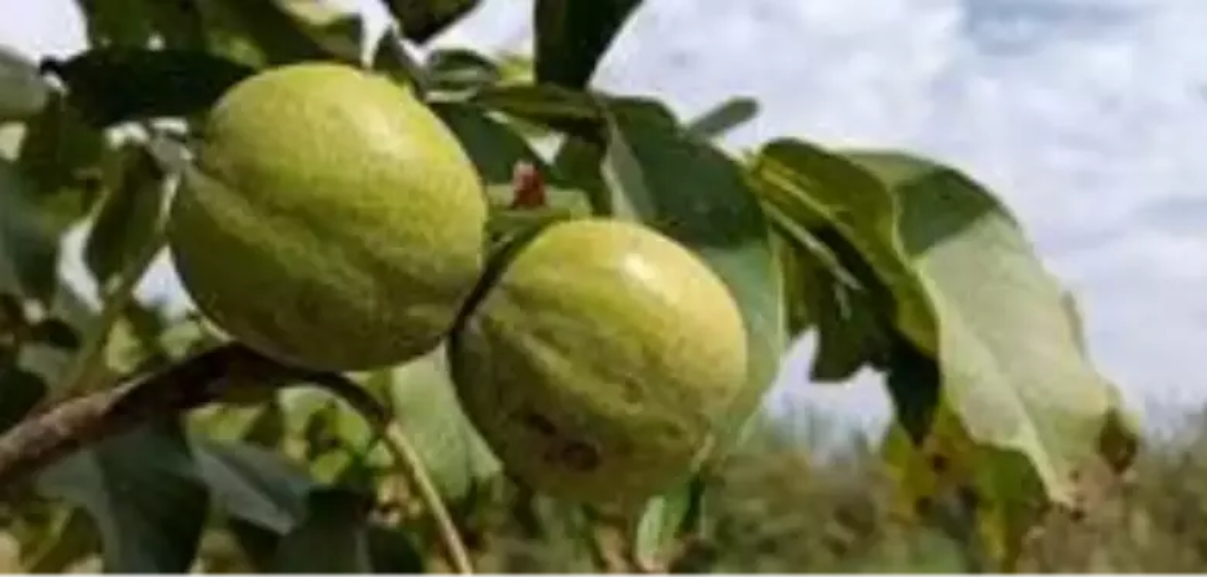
(1) Test: the green fruit at (x=330, y=220) width greater than 20 mm? Answer in JSON.
Solution: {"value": true}
(2) Say the depth of the green fruit at (x=330, y=220). (in millimetres) Answer in JSON.
Solution: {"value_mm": 715}
(3) dist the green leaf at (x=997, y=322) to the green fruit at (x=330, y=220) (millimetres)? Answer in JSON.
Solution: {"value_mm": 142}
